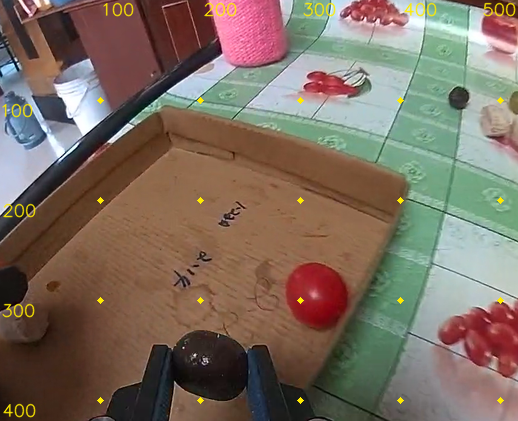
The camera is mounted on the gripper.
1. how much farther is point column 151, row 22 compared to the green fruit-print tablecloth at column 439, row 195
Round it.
1.01 m behind.
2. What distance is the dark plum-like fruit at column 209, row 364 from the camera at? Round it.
0.11 m from the camera.
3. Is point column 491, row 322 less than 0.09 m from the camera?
no
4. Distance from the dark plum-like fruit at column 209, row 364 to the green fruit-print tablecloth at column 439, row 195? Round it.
It comes to 0.20 m.
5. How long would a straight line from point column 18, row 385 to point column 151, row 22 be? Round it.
My estimate is 1.39 m.
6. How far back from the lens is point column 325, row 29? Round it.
Depth: 0.47 m.
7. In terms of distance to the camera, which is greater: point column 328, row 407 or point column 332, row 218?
It's point column 332, row 218.
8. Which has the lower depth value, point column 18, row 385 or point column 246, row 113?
Point column 18, row 385 is closer.
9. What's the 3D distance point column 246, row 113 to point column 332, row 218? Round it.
About 0.15 m.
